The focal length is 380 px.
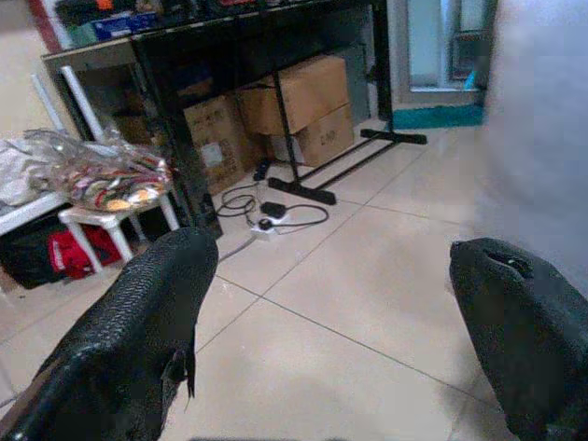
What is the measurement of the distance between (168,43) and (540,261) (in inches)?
46.87

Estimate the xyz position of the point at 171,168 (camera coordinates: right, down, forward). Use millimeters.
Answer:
(-395, -168, 1228)

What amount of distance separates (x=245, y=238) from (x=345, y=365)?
0.624 m

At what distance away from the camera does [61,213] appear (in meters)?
1.188

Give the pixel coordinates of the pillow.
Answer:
(548, 137)

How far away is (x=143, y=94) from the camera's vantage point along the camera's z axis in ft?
3.669

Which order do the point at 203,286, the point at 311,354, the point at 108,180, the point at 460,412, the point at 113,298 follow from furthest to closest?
the point at 108,180, the point at 311,354, the point at 460,412, the point at 203,286, the point at 113,298

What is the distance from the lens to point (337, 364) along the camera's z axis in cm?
83.8

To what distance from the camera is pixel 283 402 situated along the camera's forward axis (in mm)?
784

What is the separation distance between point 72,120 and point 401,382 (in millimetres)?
1537

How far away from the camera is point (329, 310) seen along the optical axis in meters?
0.966

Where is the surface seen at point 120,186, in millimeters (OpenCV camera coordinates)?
(-501, -100, 1104)

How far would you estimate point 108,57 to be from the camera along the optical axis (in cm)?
111.5

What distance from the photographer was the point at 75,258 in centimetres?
124.4

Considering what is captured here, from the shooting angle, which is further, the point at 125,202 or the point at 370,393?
the point at 125,202

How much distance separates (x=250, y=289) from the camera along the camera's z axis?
108.8cm

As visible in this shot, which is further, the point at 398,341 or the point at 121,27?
the point at 121,27

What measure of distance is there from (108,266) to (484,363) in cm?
142.5
